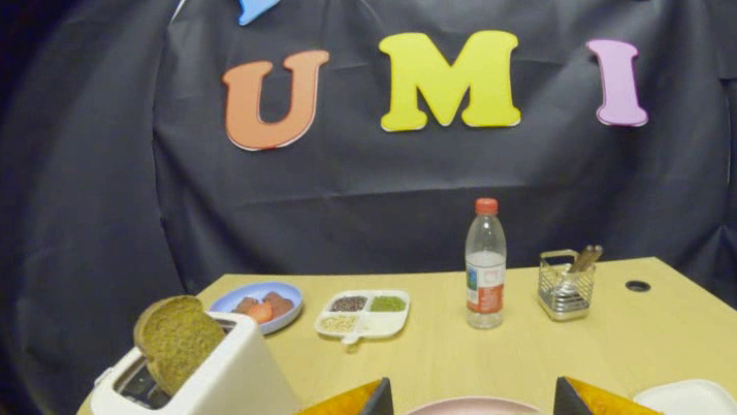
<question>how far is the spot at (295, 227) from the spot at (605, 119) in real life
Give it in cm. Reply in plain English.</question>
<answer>Straight line: 91.2 cm.</answer>
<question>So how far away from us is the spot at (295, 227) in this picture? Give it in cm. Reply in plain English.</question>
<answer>Estimated at 90.7 cm.</answer>
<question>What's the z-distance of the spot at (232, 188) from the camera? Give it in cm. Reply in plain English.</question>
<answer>Looks like 91.1 cm.</answer>
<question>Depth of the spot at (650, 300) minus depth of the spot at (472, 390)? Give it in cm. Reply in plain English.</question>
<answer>I'd say 10.5 cm.</answer>
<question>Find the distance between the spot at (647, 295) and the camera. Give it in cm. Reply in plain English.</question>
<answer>The spot at (647, 295) sits about 47.0 cm away.</answer>
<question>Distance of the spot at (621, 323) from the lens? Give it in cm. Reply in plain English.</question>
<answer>Maybe 40.4 cm.</answer>
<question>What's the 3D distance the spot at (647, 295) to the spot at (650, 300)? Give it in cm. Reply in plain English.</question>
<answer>~2.6 cm</answer>
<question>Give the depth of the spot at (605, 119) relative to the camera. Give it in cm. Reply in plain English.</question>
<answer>The camera is 70.5 cm from the spot at (605, 119).</answer>
